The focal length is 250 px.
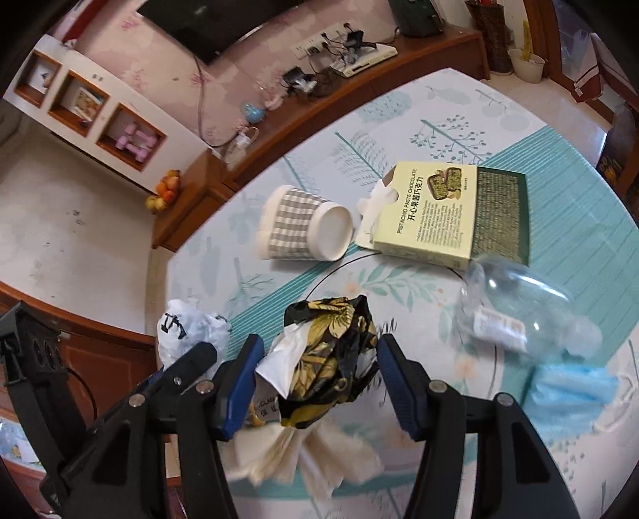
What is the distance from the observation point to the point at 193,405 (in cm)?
6.5

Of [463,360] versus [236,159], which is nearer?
[463,360]

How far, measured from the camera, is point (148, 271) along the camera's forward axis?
6.668 feet

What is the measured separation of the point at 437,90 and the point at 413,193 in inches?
9.03

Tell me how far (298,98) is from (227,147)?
509 millimetres

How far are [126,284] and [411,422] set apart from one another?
248.3 centimetres

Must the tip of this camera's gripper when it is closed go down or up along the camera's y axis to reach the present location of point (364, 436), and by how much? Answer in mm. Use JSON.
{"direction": "down", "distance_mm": 100}

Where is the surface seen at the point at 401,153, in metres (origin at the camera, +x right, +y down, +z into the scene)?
(0.094, -0.141, 0.247)

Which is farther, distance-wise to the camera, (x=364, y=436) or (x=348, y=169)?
(x=348, y=169)

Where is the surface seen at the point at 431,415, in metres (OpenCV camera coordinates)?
(0.037, 0.047, 0.066)

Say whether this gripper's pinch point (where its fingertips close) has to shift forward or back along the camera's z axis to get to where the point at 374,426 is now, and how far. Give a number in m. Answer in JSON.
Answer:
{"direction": "forward", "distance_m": 0.041}

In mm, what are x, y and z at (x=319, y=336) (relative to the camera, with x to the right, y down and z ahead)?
(-1, 27, 106)

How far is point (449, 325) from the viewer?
6.71 inches

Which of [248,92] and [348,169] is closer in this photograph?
[348,169]

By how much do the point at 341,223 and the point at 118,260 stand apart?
8.152ft

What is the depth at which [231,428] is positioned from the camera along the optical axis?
0.065 m

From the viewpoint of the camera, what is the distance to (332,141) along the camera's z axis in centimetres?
31.1

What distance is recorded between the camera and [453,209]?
16.6cm

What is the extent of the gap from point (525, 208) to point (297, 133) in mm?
1117

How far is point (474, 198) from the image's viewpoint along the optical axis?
159mm

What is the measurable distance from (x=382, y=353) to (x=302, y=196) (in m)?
0.174

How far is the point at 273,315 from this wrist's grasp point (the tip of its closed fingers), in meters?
0.142

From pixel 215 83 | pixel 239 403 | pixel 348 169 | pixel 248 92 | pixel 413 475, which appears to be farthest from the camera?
pixel 248 92

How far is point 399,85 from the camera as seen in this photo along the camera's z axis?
0.918m

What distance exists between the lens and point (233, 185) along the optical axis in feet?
3.718

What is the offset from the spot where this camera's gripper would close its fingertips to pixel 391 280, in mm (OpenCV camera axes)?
(61, -31, 79)

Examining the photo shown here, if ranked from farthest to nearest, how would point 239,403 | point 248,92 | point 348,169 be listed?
point 248,92 > point 348,169 > point 239,403
